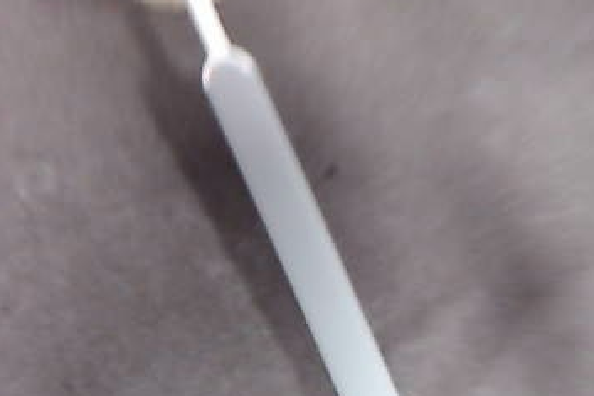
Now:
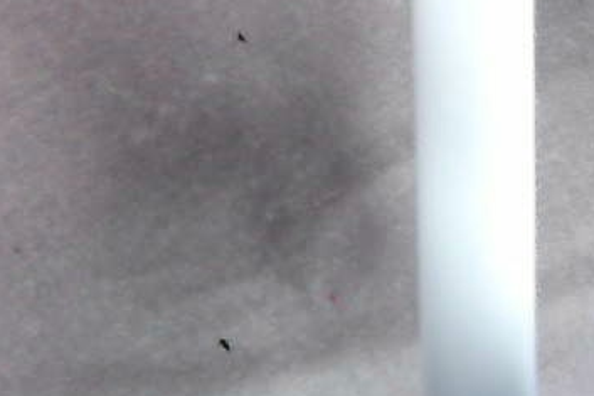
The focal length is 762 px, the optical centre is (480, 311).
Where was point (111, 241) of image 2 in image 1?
[169, 384]
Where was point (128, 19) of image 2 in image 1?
[216, 142]
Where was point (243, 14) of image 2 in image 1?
[336, 146]
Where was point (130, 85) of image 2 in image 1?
[210, 213]
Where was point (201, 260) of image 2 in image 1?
out of view
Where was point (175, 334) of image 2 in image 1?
out of view
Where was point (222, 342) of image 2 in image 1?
out of view
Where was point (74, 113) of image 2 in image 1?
[147, 240]
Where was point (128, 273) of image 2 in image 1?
out of view
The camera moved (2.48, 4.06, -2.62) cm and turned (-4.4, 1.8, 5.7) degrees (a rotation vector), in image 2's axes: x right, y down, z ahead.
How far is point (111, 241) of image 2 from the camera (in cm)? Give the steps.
Same point in image 1: (169, 384)
Lens distortion: small
With the camera's turn undone = (169, 384) rotated by (4.4, -1.8, -5.7) degrees = (149, 358)
Shift in y = 358 - 241 = 117 px
Pixels from centre = 358 - 311 = 47 px
Depth = (focal length * move down - pixels from centre * move ahead) / shift = (762 * 4.06 - 47 * (-2.62)) / 117 = (3093.72 - (-123.14)) / 117 = 3216.86 / 117 = 27.5 cm
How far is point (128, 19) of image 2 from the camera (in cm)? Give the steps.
Same point in image 1: (216, 142)
Lens distortion: small
With the camera's turn undone = (216, 142) rotated by (4.4, -1.8, -5.7) degrees = (165, 106)
Shift in y = 106 - 19 = 87 px
Pixels from centre = 106 - 311 = -205 px
Depth = (focal length * move down - pixels from centre * move ahead) / shift = (762 * 4.06 - (-205) * (-2.62)) / 87 = (3093.72 - 537.1) / 87 = 2556.62 / 87 = 29.4 cm
